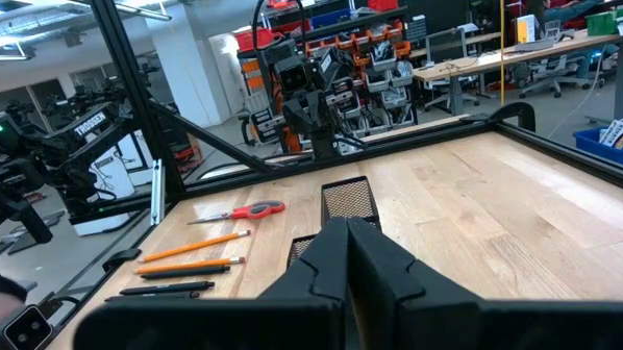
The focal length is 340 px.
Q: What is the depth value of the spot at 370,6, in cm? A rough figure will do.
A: 219 cm
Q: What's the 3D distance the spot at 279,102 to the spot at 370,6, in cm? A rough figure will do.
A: 191 cm
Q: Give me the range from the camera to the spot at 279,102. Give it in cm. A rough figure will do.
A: 61 cm
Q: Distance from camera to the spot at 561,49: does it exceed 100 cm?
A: yes
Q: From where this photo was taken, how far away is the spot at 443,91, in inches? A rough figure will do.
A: 149 in
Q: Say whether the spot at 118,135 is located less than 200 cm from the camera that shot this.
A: yes
